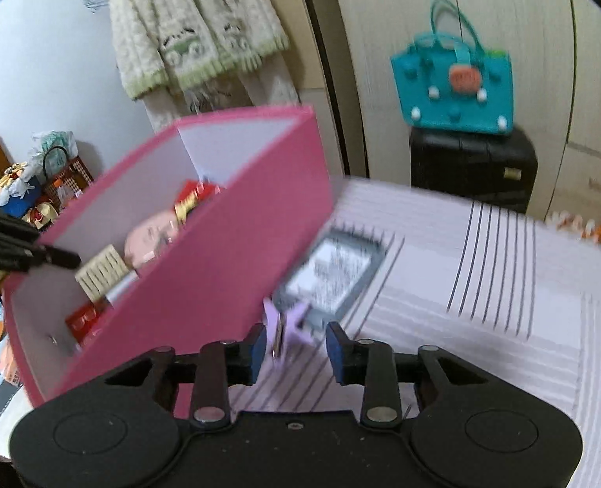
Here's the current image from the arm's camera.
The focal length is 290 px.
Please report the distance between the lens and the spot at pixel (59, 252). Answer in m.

0.227

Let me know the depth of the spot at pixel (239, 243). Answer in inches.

7.4

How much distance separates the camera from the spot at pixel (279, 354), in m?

0.206

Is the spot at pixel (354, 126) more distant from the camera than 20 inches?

yep

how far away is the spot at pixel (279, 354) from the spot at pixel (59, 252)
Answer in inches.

9.7

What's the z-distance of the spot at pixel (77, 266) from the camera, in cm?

25.3

